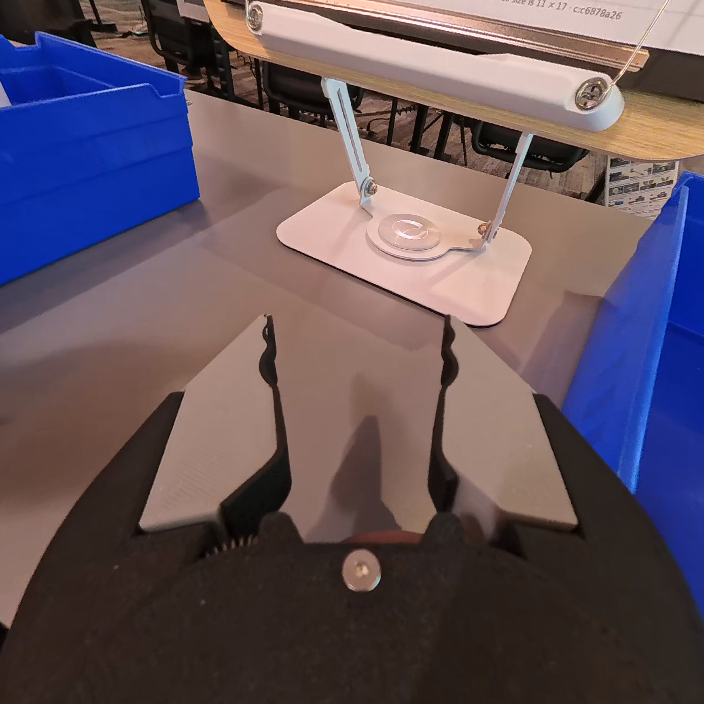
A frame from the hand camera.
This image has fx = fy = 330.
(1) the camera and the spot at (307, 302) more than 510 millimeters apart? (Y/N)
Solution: N
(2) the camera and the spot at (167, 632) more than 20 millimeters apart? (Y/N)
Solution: Y
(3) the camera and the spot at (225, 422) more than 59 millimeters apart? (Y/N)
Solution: Y
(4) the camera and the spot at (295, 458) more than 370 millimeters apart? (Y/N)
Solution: N
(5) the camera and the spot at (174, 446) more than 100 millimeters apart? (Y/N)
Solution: N
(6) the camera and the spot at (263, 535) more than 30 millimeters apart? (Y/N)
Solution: Y
